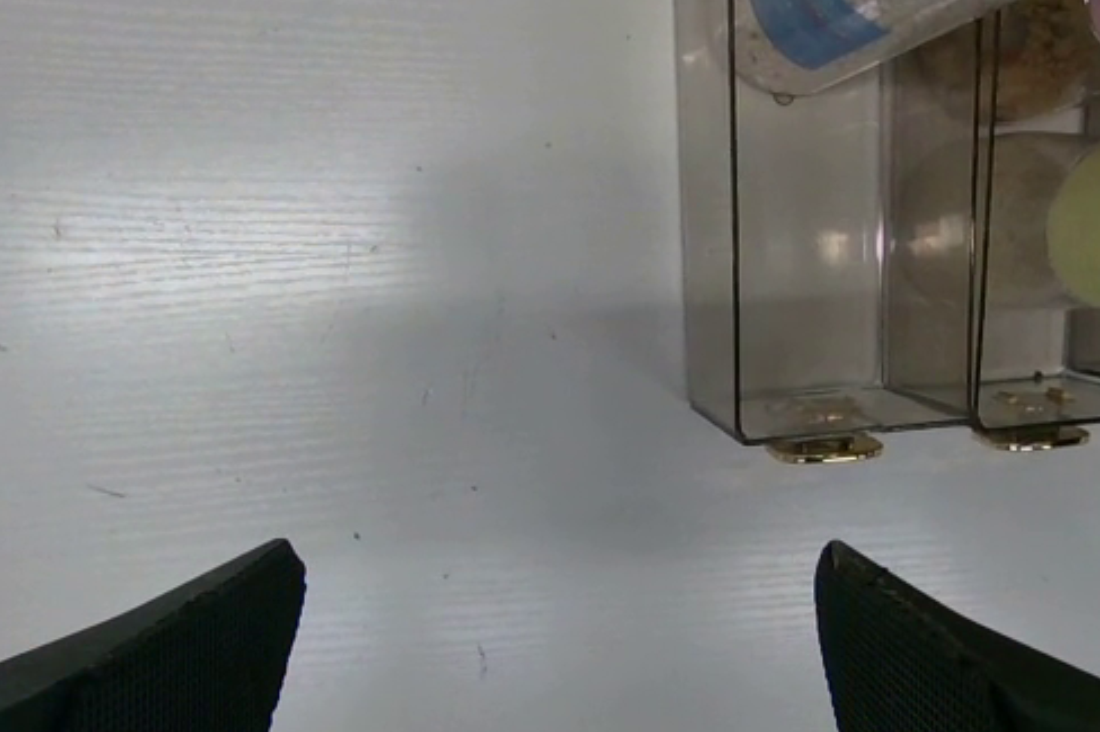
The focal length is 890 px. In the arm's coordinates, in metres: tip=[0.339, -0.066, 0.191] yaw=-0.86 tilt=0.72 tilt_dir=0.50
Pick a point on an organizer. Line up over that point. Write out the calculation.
Organizer: pixel (821, 354)
Spot straight below the gripper: (487, 409)
Gap right in the picture ≈ 0.128 m
Gap up in the picture ≈ 0.019 m
Picture right, in the arm's axes = (cos(yaw), sin(yaw)) = (cos(-0.86), sin(-0.86)) = (0.652, -0.758)
Picture up, in the arm's axes = (-sin(yaw), cos(yaw)) = (0.758, 0.652)
Move = gap right * picture right + gap up * picture up = 0.128 * (0.652, -0.758) + 0.019 * (0.758, 0.652) = (0.098, -0.085) m
Goal = tip + move = (0.339, -0.066) + (0.098, -0.085) = (0.437, -0.151) m
Distance to move = sqrt(0.098^2 + (-0.085)^2) = 0.130 m
Lined up before moving (within 0.02 m)? 0.130 >= 0.02, so no
